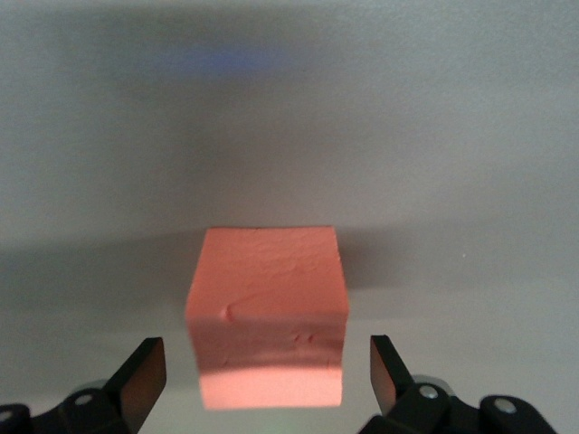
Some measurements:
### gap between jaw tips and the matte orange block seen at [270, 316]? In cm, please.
3.9cm

